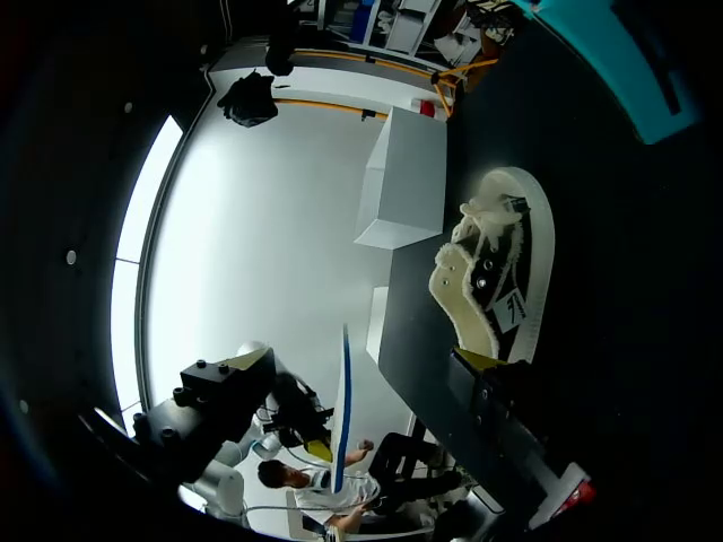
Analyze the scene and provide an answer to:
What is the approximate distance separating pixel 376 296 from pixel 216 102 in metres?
2.384

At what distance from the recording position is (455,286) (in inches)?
10.08

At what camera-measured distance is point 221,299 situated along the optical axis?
1.450 meters

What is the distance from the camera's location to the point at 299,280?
5.097ft

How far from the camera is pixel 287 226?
157.5 centimetres

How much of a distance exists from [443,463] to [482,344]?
1675 millimetres

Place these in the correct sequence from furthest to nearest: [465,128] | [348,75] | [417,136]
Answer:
[348,75] > [417,136] > [465,128]

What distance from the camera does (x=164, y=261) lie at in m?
1.392

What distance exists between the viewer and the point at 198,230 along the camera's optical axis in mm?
1463

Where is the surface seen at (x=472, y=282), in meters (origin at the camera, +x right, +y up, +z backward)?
(0.094, -0.012, -0.191)

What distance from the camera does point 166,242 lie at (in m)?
1.408

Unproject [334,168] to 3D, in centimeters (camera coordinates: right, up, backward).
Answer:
(-21.7, 75.2, -166.6)

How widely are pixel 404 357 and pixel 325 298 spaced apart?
106.9 cm

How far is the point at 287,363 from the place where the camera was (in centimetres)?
148.5

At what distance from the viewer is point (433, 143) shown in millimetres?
472

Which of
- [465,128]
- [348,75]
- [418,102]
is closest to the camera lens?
[465,128]

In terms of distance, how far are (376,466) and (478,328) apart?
1390 mm

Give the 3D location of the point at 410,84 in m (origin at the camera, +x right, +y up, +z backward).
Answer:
(0.412, 1.633, -1.603)

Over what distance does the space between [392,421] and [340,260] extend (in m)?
1.320

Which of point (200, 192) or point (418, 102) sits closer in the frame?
point (200, 192)

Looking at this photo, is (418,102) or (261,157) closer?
(261,157)

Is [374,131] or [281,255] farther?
[374,131]

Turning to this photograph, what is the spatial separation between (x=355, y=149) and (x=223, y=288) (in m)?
1.434
